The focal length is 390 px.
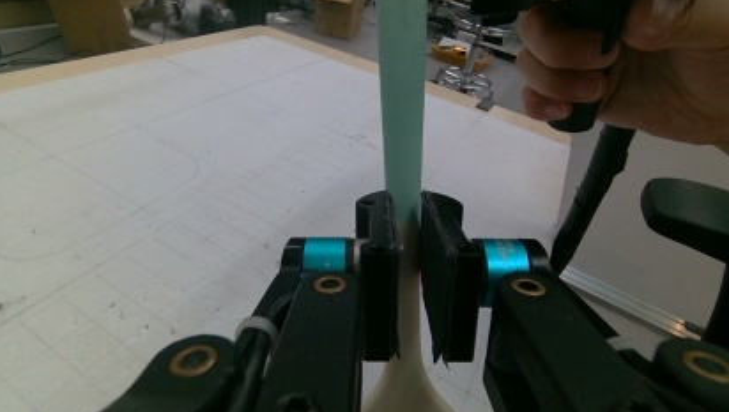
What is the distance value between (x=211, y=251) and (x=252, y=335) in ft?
0.69

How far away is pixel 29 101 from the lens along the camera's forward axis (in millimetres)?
359

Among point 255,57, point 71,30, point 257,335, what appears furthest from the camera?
point 71,30

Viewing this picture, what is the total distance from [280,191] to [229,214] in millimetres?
48

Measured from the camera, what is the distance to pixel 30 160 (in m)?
0.30

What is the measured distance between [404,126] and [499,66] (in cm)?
303.3

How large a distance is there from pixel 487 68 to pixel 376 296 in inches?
115.18

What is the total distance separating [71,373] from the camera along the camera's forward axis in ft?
0.60

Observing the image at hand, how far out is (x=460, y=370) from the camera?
21.6 cm

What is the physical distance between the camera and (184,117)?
0.38 metres

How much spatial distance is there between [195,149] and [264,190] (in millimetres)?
83

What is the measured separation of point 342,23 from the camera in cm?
267.0

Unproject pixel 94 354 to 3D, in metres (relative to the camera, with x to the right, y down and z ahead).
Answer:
(-0.135, 0.074, 0.191)

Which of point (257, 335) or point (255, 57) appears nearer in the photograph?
point (257, 335)

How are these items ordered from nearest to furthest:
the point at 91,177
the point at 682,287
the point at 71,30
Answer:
the point at 91,177 < the point at 682,287 < the point at 71,30

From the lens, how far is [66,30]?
5.971 ft

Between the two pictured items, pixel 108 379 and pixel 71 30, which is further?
pixel 71 30

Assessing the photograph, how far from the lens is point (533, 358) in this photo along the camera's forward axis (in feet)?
0.18

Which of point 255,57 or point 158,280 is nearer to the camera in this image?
point 158,280

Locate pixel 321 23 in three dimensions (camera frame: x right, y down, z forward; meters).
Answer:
(-0.308, -1.292, 2.718)

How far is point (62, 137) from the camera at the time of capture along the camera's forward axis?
0.33 meters

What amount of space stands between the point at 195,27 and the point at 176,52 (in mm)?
1993

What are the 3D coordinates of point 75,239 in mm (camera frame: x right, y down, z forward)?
(-184, 21, 244)
